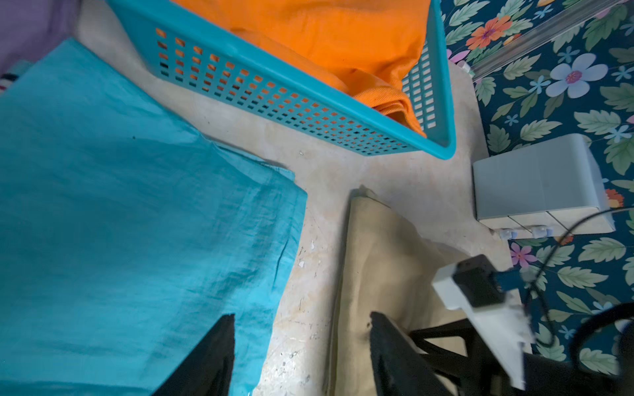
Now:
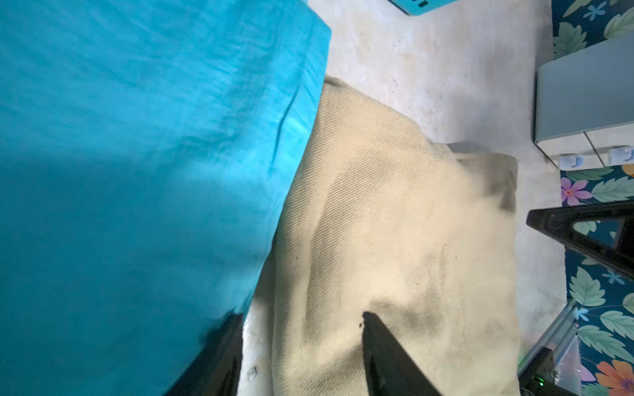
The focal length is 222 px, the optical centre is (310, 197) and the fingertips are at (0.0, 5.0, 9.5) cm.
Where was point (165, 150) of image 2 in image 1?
[220, 281]
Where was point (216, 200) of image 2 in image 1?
[245, 308]
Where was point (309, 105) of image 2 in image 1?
[294, 246]
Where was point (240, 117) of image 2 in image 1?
[258, 261]
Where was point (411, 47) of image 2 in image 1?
[365, 173]
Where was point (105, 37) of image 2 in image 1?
[196, 226]
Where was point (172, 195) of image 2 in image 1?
[225, 307]
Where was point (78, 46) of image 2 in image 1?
[184, 234]
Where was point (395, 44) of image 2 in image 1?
[354, 174]
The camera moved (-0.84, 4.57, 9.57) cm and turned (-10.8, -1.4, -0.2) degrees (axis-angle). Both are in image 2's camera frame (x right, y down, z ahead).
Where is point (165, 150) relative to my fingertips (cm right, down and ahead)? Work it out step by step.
Match in image 1: (220, 281)
Lens distortion: small, but non-square pixels can throw off triangulation
Estimated depth: about 8.8 cm
Right of the camera: about -5.7 cm
Down from the camera: about -1.7 cm
From the fingertips = (right, down, depth) - fingertips = (-5.7, -1.7, 8.8) - (0.0, 5.0, 9.5) = (-5.7, -6.7, -0.7) cm
Between the fingers? no
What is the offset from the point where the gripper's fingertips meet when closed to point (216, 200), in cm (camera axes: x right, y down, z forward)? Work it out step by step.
Match in image 1: (245, 308)
Lens distortion: small, but non-square pixels can throw off triangulation
Estimated depth: about 9.3 cm
Right of the camera = (x - centre x) * depth / focal length = (216 - 310) * 9.3 / 222 = -3.9 cm
Down from the camera = (y - centre y) * depth / focal length = (200 - 197) * 9.3 / 222 = 0.1 cm
From the fingertips = (right, down, depth) - fingertips = (-3.9, 0.1, 9.3) - (0.0, 5.0, 9.5) = (-3.9, -4.9, -0.2) cm
Between the fingers? no
